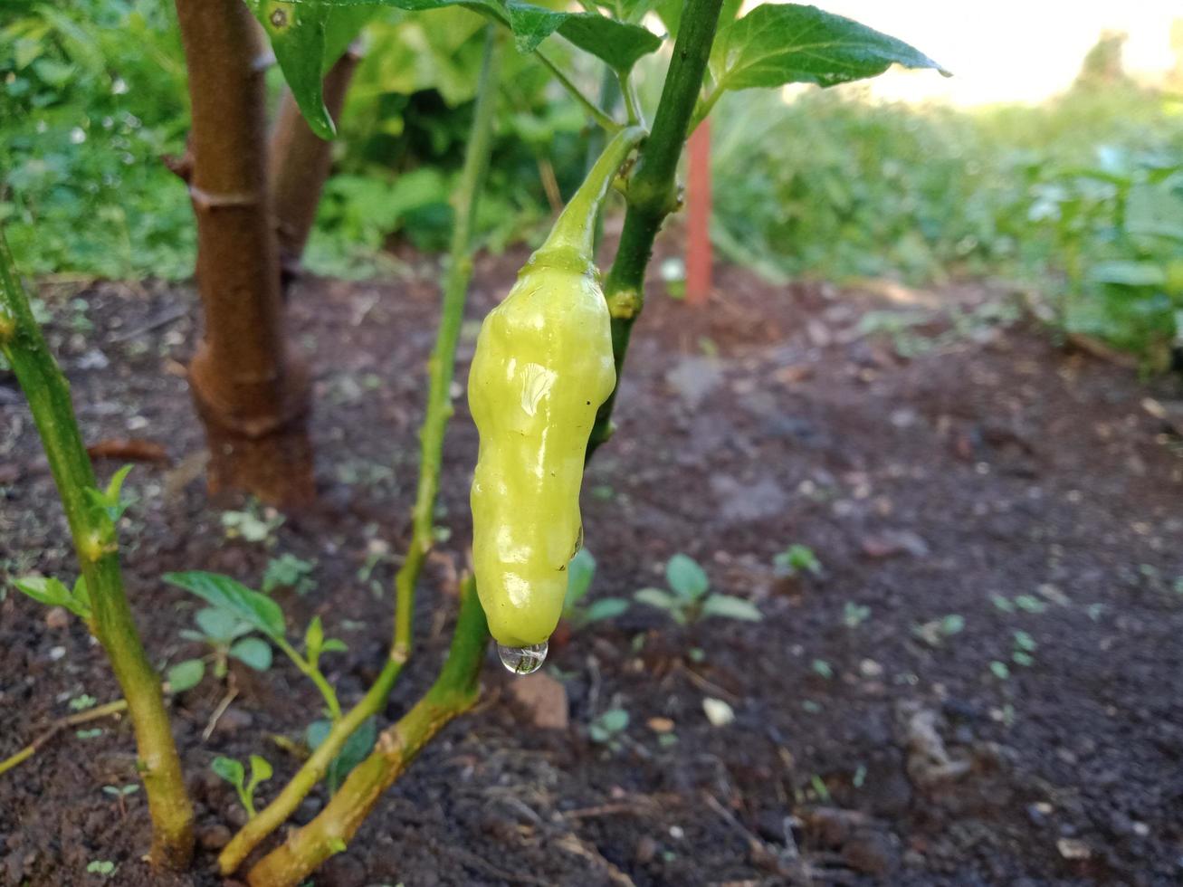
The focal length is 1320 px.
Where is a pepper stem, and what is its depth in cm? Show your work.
Pixel: (592, 195)
Endpoints: (558, 249), (633, 127)
Apparent size = sqrt((633 - 558)^2 + (249 - 127)^2) = 143 px
True size ≈ 2.3 cm
Distance = focal length * true size / apparent size = 1320 * 2.3 / 143 = 21.2 cm
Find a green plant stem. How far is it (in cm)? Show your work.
Pixel: (424, 477)
Endpoints: (235, 867), (501, 39)
Apparent size = sqrt((501 - 235)^2 + (867 - 39)^2) = 870 px
True size ≈ 20.7 cm
Distance = focal length * true size / apparent size = 1320 * 20.7 / 870 = 31.4 cm
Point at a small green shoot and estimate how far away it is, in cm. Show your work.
Pixel: (264, 624)
Endpoints: (166, 573), (339, 705)
Apparent size = sqrt((339 - 166)^2 + (705 - 573)^2) = 218 px
True size ≈ 4.4 cm
Distance = focal length * true size / apparent size = 1320 * 4.4 / 218 = 26.6 cm
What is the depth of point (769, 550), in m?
0.447
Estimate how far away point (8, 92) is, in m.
0.341
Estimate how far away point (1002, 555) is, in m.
0.459
